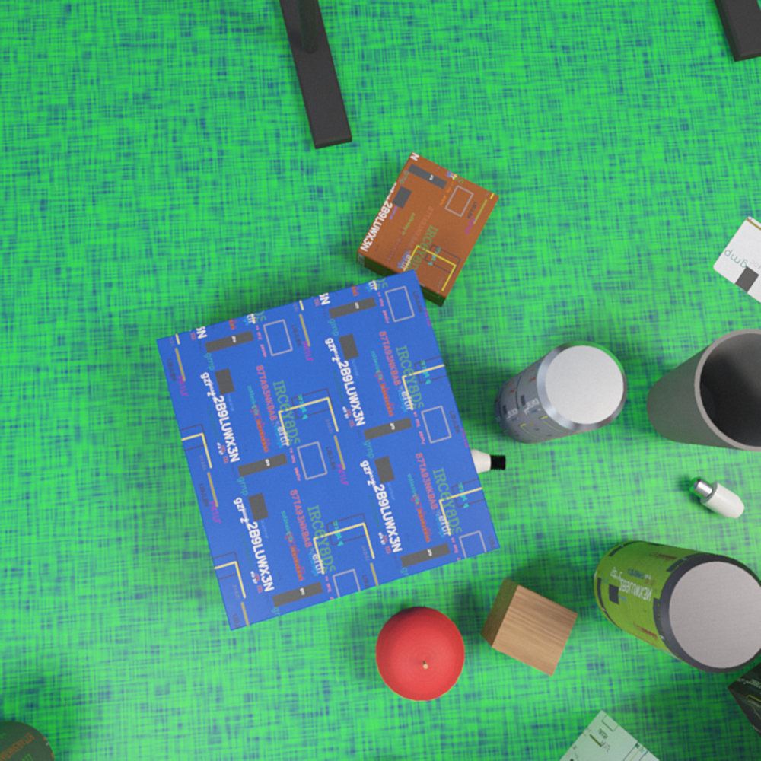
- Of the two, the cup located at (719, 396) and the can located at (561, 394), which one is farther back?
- The cup
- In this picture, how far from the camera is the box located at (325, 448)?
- 45.3 cm
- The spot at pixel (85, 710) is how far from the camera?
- 50.5 cm
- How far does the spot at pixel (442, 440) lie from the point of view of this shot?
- 45.7 cm
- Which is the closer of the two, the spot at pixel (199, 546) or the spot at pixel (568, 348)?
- The spot at pixel (568, 348)
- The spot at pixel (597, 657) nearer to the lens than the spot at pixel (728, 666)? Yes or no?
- No
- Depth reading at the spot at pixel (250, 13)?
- 58.6 cm
